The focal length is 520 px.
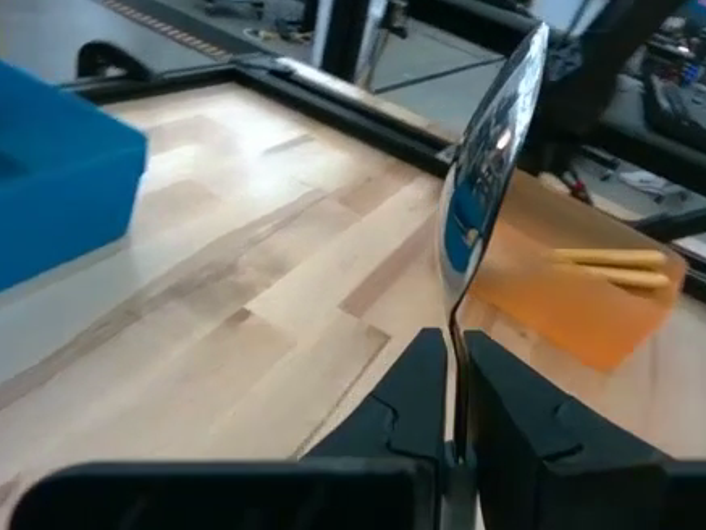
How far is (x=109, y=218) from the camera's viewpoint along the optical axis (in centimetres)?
34.2

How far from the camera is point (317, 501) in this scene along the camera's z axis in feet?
0.117

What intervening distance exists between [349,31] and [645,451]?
1880 millimetres

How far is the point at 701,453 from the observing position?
0.323m

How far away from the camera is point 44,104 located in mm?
372

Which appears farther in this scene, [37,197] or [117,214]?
[117,214]

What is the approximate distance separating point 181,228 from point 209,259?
39 millimetres

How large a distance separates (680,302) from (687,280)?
31mm

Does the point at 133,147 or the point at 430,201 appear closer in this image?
the point at 133,147

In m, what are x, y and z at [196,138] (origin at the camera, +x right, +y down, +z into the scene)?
(-0.147, -0.121, 0.511)

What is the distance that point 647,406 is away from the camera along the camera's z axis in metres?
0.349

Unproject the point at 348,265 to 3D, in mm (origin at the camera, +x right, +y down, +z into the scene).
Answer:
(-3, 0, 399)

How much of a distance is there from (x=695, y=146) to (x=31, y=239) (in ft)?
2.848

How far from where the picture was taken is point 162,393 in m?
0.270

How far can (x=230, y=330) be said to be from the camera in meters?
0.317

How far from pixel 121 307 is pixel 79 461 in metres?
0.095

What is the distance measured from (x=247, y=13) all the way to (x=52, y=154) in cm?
439.8

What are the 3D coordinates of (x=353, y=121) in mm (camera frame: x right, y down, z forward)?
(1, -167, 613)

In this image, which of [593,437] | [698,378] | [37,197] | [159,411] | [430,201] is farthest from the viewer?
[430,201]

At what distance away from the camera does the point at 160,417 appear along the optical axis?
10.20 inches

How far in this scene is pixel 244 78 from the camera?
655 mm

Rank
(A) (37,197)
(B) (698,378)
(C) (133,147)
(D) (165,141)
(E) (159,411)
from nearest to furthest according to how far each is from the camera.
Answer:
(E) (159,411) < (A) (37,197) < (C) (133,147) < (B) (698,378) < (D) (165,141)
